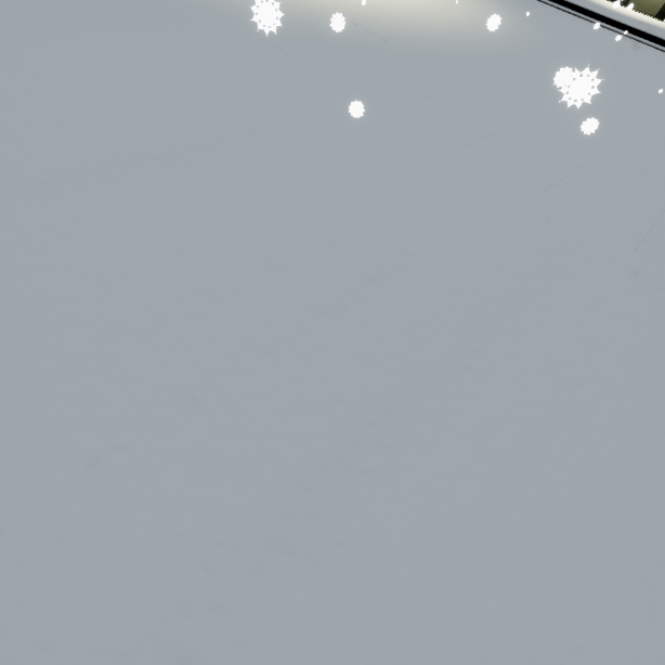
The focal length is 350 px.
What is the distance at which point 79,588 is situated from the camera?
5.61 feet

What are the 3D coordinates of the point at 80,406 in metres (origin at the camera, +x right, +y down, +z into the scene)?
(-1.60, 0.47, 2.21)

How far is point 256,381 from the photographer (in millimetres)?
2517

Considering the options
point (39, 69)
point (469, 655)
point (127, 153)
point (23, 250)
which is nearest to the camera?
point (469, 655)

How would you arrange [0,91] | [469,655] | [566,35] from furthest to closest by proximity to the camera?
1. [566,35]
2. [0,91]
3. [469,655]

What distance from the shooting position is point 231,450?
2.21 metres

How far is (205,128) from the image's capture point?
4.40 m

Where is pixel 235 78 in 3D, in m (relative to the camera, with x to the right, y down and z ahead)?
(-1.50, -3.92, 5.42)

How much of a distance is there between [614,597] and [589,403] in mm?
1391

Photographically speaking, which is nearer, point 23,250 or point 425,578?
point 425,578

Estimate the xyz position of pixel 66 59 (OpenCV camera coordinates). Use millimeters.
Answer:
(-3648, -3752, 4831)

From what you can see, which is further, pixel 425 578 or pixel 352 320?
pixel 352 320

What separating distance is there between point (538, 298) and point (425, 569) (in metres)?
2.86

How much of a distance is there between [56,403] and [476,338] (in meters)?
3.20

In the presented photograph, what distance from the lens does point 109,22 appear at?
5.82 meters

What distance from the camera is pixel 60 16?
5606 millimetres

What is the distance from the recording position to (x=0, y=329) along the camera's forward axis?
2414 millimetres

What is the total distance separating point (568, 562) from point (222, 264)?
11.0 ft

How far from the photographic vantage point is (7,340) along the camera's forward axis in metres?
2.38

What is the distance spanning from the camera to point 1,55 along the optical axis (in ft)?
15.1

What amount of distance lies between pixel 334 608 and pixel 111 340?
2.24 m

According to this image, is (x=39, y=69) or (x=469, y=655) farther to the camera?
(x=39, y=69)

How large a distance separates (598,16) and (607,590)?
21581 millimetres
